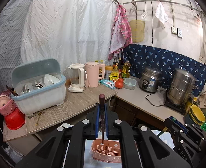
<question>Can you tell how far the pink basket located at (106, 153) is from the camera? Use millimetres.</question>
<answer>Roughly 295 mm</answer>
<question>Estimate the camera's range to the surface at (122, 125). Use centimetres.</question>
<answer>Roughly 7.3 cm</answer>
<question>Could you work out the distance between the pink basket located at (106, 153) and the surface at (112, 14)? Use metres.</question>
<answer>Roughly 1.408 m</answer>
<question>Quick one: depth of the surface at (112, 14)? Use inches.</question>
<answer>Roughly 33.7 in</answer>
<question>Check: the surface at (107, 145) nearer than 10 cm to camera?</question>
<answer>No</answer>
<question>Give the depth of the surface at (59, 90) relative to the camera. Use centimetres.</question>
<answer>Roughly 47.3 cm</answer>
